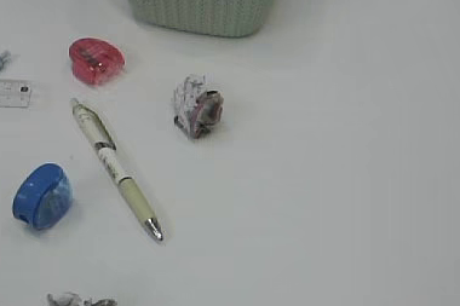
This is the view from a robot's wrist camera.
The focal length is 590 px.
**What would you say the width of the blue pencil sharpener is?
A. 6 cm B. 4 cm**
B

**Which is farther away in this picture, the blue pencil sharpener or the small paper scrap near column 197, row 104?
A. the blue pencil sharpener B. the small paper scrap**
B

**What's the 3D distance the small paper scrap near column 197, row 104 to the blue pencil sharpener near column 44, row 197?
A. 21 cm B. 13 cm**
B

